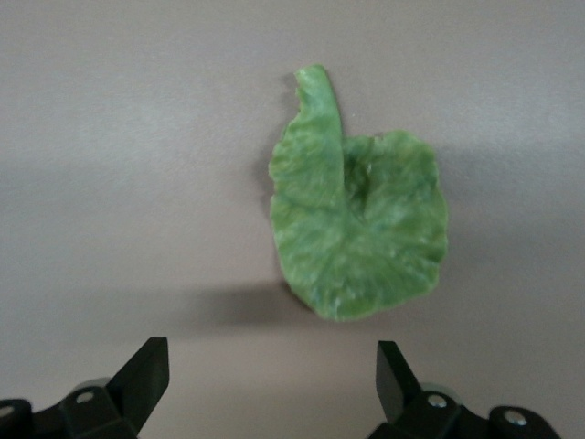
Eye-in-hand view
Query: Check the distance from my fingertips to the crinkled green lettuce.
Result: 100 millimetres
